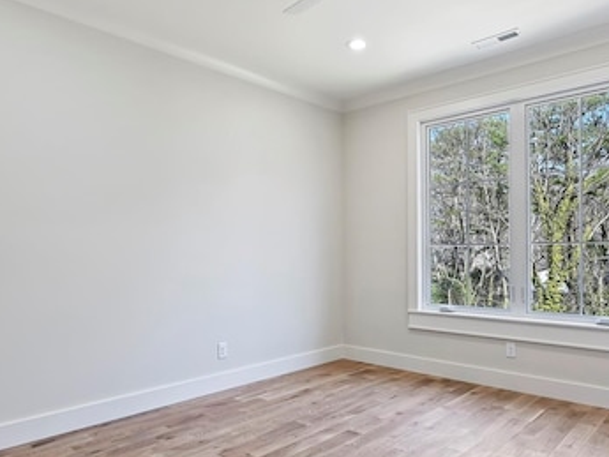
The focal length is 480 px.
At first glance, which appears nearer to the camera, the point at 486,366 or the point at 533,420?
the point at 533,420

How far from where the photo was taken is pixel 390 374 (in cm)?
434

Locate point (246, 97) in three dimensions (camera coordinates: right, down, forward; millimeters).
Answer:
(-495, -1104, 4370)

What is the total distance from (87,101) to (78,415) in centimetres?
207

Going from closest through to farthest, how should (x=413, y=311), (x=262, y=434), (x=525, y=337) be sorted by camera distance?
(x=262, y=434), (x=525, y=337), (x=413, y=311)

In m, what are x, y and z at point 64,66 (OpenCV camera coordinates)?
(-1.52, -1.01, 3.28)

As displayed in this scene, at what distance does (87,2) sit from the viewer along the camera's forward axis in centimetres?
324

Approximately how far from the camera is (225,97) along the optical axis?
4.19 metres

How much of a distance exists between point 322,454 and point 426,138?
318 centimetres

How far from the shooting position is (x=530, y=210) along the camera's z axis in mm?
3886

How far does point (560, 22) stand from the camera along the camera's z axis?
11.3ft

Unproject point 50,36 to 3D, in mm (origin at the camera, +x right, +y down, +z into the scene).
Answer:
(-1583, -1177, 3247)

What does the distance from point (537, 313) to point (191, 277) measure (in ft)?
9.24

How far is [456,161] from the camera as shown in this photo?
4481mm

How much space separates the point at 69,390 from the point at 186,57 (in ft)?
8.44

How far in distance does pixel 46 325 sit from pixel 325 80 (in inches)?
122

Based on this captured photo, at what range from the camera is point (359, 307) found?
501 centimetres

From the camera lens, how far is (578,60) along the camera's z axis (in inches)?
144

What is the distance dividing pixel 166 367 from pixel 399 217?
257 cm

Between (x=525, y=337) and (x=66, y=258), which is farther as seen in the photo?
(x=525, y=337)

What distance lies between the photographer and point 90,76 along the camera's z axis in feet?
11.1

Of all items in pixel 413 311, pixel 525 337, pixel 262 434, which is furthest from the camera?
pixel 413 311

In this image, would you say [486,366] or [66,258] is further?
[486,366]
